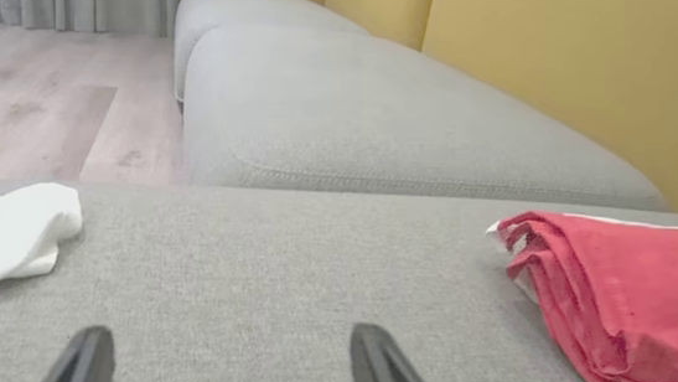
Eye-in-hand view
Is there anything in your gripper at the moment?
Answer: No, the gripper's fingers are apart with nothing visible between them.
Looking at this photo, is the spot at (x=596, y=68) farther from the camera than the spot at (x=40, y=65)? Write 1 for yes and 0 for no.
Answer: 0
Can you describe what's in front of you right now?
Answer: A grey upholstered sofa with a yellow back fills most of the view, with a folded red fabric item on the right, a white piece of cloth at the left edge, and a light wood floor and grey curtain in the background.
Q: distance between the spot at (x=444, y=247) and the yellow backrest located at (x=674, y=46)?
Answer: ~66.3 cm
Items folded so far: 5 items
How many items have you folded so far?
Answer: You have it logged as 5 items folded so far.
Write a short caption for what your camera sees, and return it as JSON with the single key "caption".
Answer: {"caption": "Folded red fabric and a piece of white cloth on a grey sofa with yellow back cushions"}
